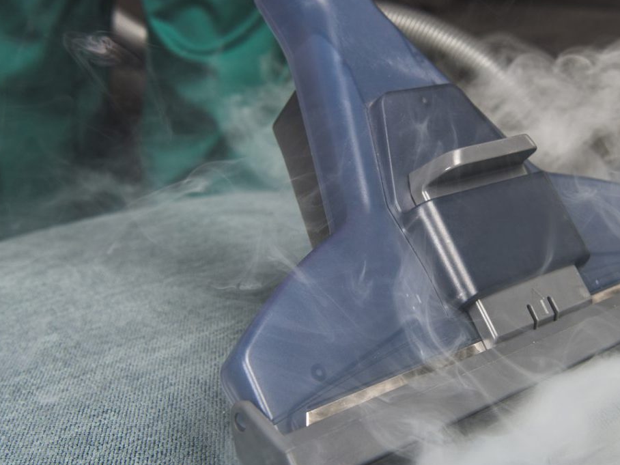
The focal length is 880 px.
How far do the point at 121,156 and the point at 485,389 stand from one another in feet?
2.53

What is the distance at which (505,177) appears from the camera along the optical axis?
0.54 meters

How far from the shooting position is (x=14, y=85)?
119 cm

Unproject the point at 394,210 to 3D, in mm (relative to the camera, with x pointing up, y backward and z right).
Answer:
(13, -520, 50)

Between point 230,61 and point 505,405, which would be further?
point 230,61

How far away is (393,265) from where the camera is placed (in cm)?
51

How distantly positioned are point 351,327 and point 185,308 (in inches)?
9.2

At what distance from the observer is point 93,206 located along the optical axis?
1.09 metres

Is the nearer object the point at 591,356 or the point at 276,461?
the point at 276,461

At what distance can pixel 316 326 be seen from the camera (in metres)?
0.48

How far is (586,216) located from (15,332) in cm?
43

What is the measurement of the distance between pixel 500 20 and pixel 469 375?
70.0 inches

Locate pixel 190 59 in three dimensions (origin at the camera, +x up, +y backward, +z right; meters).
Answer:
(0.22, -1.13, -0.15)

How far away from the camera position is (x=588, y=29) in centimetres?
187

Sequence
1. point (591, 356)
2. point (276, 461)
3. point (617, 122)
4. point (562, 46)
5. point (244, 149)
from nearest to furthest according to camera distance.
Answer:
point (276, 461), point (591, 356), point (617, 122), point (244, 149), point (562, 46)

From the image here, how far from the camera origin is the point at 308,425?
45 cm

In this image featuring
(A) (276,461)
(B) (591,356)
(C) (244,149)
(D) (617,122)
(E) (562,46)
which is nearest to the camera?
(A) (276,461)

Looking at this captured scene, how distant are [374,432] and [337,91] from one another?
206 mm

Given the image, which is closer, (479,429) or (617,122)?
(479,429)

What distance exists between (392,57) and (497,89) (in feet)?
1.44

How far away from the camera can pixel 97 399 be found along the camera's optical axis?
58 centimetres

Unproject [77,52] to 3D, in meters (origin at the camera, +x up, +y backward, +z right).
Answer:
(0.25, -1.26, -0.32)

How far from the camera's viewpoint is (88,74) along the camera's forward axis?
4.27 feet
